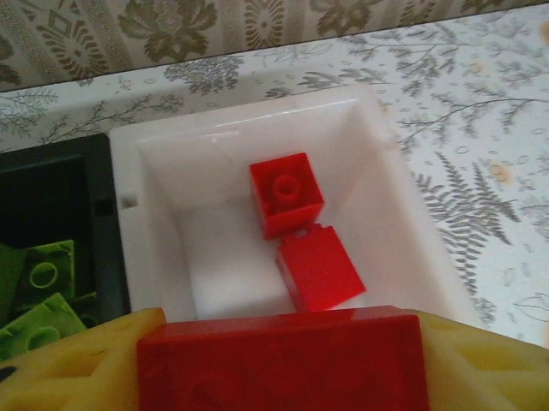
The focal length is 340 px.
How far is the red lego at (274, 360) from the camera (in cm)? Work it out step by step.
Physical span ≈ 5.7 cm
Opposite edges: (138, 360), (423, 360)
Span in pixels = 423 - 138 = 285 px
Depth = focal length × physical span / span in pixels = 340 × 5.7 / 285 = 6.8 cm
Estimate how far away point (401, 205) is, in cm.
14.0
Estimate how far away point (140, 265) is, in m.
0.12
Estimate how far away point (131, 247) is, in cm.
12.2
